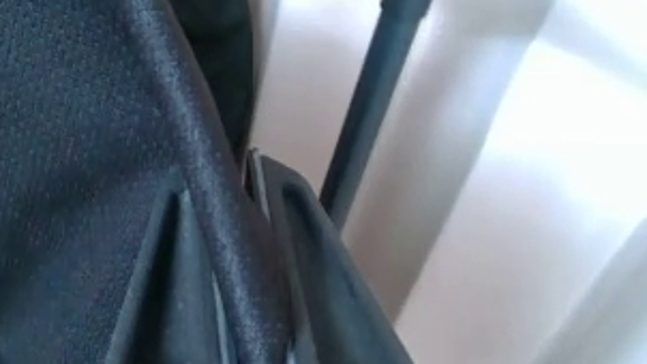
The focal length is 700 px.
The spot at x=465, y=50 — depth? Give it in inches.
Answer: Approx. 20.8 inches
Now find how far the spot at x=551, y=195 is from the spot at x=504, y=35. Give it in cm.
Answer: Approx. 13.5 centimeters
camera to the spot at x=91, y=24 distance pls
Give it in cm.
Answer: Approx. 11.7 centimeters
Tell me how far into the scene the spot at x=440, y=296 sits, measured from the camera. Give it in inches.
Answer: Approx. 25.1 inches
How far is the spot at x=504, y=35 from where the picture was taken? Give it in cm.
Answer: Approx. 50.5 centimeters
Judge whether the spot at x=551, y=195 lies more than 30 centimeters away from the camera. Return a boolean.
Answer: True
